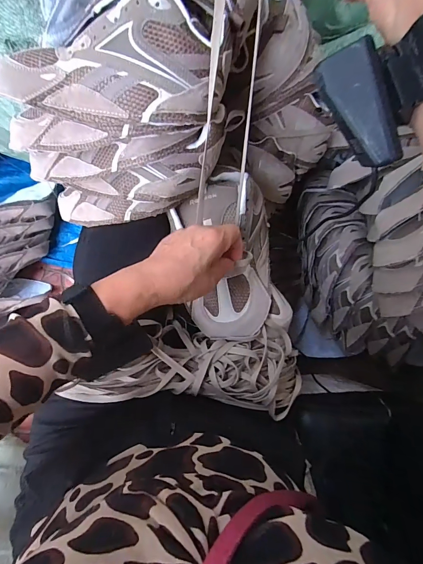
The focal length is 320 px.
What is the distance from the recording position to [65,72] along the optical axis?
0.933ft

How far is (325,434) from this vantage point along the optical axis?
1.696ft

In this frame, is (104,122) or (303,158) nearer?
(104,122)

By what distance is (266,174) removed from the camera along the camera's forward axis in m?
0.493

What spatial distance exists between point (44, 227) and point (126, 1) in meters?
0.609

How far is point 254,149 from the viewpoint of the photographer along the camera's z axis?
480 mm

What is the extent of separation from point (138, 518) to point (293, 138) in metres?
0.508

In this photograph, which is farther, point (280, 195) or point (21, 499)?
point (280, 195)

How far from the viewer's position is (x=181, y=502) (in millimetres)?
186

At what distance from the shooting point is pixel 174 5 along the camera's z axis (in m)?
0.255

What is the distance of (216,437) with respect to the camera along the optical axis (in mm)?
309

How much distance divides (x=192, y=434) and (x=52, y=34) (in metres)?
0.443

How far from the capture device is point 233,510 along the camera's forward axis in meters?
0.189

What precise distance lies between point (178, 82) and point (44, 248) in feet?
2.144

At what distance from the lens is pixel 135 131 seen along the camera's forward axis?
0.963 ft

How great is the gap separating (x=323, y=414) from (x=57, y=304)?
18.06 inches

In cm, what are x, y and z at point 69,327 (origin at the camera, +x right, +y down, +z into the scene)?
(-10.8, 3.5, 23.9)

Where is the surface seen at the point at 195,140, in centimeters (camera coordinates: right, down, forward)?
(-1.7, -15.1, 33.7)

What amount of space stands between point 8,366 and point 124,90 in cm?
24.4

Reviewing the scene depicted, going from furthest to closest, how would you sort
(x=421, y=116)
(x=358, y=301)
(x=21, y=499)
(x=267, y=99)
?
(x=358, y=301) → (x=267, y=99) → (x=21, y=499) → (x=421, y=116)

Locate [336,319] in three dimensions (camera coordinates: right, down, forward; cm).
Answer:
(26.3, 7.8, 67.8)

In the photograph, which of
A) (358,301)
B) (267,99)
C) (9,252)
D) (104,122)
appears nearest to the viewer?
(104,122)

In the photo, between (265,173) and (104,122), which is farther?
(265,173)
